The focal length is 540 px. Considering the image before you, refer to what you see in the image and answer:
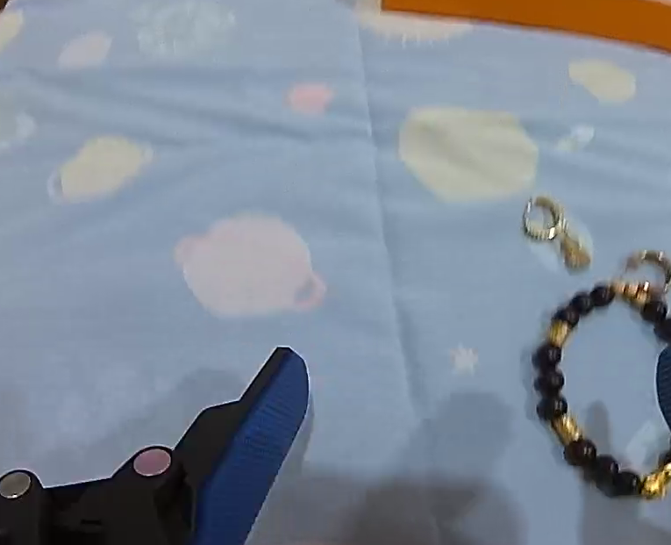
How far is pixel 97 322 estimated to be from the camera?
0.536 feet

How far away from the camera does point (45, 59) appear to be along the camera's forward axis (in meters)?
0.238

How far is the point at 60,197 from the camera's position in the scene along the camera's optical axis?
7.48 inches

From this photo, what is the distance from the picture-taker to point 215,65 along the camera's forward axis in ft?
0.751

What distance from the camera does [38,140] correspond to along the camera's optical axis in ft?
0.678

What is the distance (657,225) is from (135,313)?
0.613 ft

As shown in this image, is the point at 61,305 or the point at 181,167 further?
the point at 181,167

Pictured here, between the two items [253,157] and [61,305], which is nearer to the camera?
[61,305]

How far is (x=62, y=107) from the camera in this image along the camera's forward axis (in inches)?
8.56

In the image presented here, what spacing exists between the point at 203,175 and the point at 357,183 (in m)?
0.058

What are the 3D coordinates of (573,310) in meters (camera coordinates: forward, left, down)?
(0.156, -0.073, 0.013)

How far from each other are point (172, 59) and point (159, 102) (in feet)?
0.100

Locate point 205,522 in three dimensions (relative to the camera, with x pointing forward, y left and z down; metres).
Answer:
(0.074, 0.021, 0.037)

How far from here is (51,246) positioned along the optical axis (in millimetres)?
179

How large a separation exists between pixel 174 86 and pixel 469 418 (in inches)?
7.06

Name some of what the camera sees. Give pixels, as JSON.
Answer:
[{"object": "black-and-gold beaded bracelet", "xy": [549, 379]}]

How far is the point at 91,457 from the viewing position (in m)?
0.140

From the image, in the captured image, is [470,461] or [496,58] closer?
[470,461]
